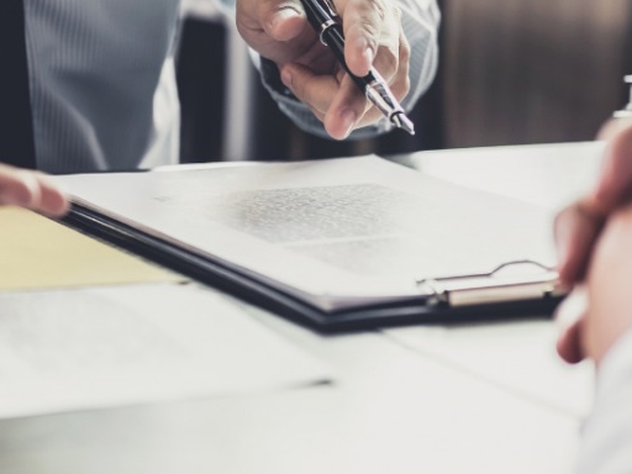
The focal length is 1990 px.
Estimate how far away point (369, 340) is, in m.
1.003
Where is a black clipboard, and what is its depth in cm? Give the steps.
Pixel: (353, 319)
Edges: (64, 222), (553, 311)
Size in pixels = sqrt((553 - 64)^2 + (311 - 222)^2) = 497 px
Actual size: about 26.2 cm
Distance = focal length * actual size / size in pixels = 1990 * 26.2 / 497 = 104.9 cm
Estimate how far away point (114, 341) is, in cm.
96.9
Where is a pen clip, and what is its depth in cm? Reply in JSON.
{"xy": [311, 0], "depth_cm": 138.5}
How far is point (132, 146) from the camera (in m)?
1.704
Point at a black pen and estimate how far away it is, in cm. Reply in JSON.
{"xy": [338, 45], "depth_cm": 134.4}
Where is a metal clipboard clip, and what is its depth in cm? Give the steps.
Pixel: (494, 285)
Edges: (417, 285), (557, 278)
Size in pixels = sqrt((557 - 417)^2 + (285 - 278)^2) = 140 px
Actual size: about 7.4 cm
Distance = focal length * actual size / size in pixels = 1990 * 7.4 / 140 = 105.2 cm
